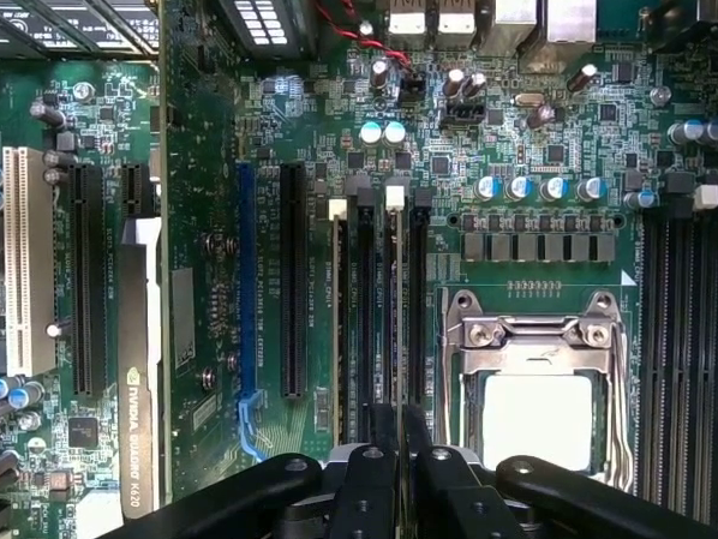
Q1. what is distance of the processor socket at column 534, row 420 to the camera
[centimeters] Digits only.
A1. 18.3

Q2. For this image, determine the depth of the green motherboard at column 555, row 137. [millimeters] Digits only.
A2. 187

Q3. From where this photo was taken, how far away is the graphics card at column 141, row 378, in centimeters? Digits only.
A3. 12.0

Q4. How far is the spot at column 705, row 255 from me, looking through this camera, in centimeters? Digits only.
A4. 18.5

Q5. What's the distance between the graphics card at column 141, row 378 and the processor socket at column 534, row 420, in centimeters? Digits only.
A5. 14.3

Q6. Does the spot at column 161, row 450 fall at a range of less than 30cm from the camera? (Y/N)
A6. Y.

